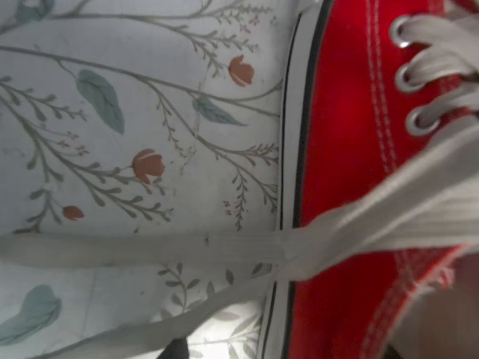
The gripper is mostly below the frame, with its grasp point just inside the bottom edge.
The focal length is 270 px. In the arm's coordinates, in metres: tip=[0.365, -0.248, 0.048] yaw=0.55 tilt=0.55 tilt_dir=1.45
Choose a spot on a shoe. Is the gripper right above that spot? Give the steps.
Shoe: pixel (382, 99)
Spot straight below the gripper: (252, 313)
Offset right in the picture ≈ 0.035 m
Offset up in the picture ≈ 0.082 m
Picture right, in the arm's axes = (cos(yaw), sin(yaw)) = (cos(0.55), sin(0.55)) = (0.853, 0.523)
Picture up, in the arm's axes = (-sin(yaw), cos(yaw)) = (-0.523, 0.853)
Move = offset right × picture right + offset up × picture up = 0.035 × (0.853, 0.523) + 0.082 × (-0.523, 0.853) = (-0.013, 0.088) m
Target = tip + move = (0.365, -0.248) + (-0.013, 0.088) = (0.352, -0.160) m
Distance to move = √((-0.013)² + 0.088²) = 0.089 m
Lined up (within 0.02 m)? 0.089 ≥ 0.02, so no
